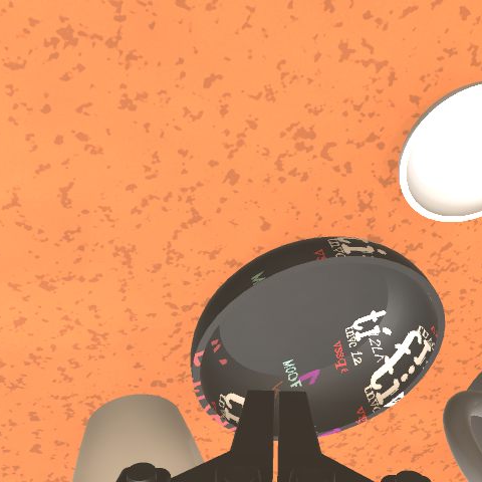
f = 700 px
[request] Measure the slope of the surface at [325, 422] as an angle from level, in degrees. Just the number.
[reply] 86
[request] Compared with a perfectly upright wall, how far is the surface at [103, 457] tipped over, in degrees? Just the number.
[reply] 10
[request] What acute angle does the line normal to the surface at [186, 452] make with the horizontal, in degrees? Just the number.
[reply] 10
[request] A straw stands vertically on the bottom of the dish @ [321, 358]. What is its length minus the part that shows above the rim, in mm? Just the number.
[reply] 21
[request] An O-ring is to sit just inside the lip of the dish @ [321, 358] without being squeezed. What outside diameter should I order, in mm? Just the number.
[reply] 84
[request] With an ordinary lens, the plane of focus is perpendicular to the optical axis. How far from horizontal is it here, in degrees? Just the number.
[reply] 39
